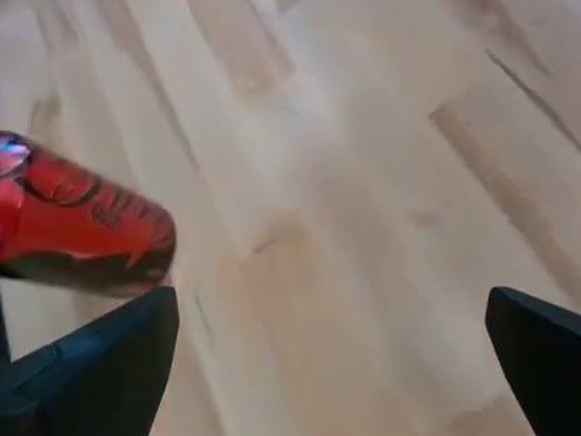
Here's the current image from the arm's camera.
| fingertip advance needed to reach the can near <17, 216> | 0.08 m |
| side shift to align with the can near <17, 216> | 0.13 m to the left |
